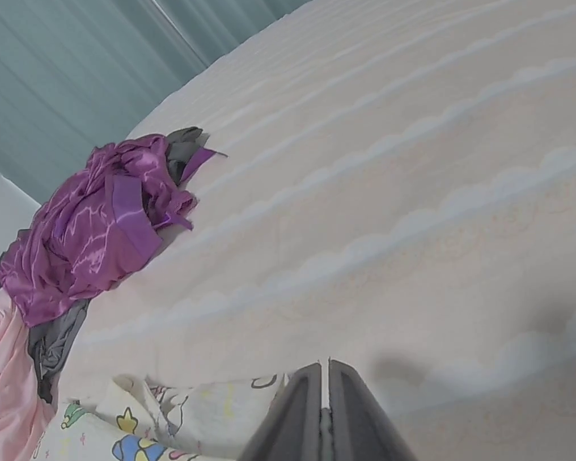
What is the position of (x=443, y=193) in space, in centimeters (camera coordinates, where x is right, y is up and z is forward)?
(8.3, 2.0, 14.3)

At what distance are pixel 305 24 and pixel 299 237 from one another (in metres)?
0.641

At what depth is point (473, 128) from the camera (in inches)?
6.03

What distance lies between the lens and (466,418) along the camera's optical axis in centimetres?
8.4

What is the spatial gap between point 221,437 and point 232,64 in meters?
0.873

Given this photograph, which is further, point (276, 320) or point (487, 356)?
point (276, 320)

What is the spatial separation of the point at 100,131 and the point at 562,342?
1.905 metres

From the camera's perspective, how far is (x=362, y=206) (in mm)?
173

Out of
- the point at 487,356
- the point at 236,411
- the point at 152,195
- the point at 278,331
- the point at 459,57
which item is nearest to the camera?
the point at 487,356

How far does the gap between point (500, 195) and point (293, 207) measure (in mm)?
134

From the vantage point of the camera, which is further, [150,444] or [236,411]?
[236,411]

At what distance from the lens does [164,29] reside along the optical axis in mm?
1118

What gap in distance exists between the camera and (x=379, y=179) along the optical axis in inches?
6.96

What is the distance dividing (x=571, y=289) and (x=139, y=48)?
161.5cm

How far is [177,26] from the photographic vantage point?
111.8 centimetres

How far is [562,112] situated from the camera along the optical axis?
118mm

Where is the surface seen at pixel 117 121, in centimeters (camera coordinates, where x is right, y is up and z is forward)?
(-94.2, 57.6, 143.0)

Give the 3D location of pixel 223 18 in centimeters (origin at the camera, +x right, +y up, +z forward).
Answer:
(-30.4, 92.6, 111.2)

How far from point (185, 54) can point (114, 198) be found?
1245 millimetres

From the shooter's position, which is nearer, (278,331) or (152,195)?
(278,331)

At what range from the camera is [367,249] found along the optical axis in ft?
0.504

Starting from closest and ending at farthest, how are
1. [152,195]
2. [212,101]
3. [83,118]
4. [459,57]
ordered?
[459,57] → [152,195] → [212,101] → [83,118]

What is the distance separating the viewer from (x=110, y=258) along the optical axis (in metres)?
0.287
